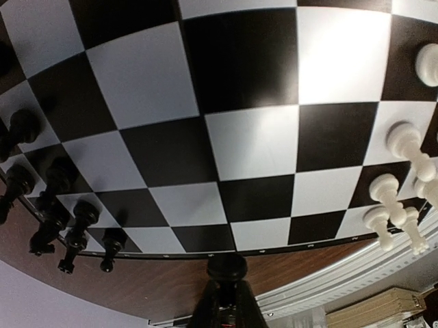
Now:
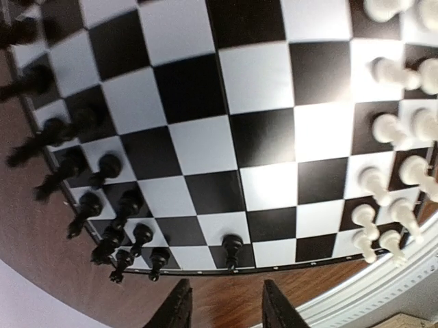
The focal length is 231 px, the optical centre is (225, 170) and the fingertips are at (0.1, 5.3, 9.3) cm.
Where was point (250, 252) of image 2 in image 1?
[227, 234]
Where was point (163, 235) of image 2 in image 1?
[111, 214]
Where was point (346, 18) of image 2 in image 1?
out of view
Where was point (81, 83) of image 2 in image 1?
out of view
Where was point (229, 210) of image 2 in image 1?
[194, 180]
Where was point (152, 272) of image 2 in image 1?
[105, 261]
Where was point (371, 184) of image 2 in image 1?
[406, 147]
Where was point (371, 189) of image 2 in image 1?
[404, 153]
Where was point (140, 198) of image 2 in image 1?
[71, 167]
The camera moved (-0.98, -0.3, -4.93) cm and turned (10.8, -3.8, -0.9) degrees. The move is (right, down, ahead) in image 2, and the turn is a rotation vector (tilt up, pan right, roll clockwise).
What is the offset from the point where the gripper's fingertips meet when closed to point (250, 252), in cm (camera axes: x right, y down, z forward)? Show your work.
Same point in image 1: (227, 234)
Lens distortion: too large to triangulate
Estimated depth: about 16.6 cm
Right of the camera: about 1.9 cm
Down from the camera: about 6.2 cm
From the fingertips = (right, down, depth) - fingertips = (1.9, 6.2, 16.6) - (0.1, 5.3, 9.3) = (1.8, 0.9, 7.3) cm
Between the fingers? no
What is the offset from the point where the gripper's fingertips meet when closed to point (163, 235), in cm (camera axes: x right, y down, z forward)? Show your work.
Same point in image 1: (111, 214)
Lens distortion: too large to triangulate
Estimated depth: about 16.3 cm
Right of the camera: about -4.6 cm
Down from the camera: about 4.8 cm
From the fingertips = (right, down, depth) - fingertips = (-4.6, 4.8, 16.3) - (0.1, 5.3, 9.3) = (-4.7, -0.5, 7.0) cm
Between the fingers? no
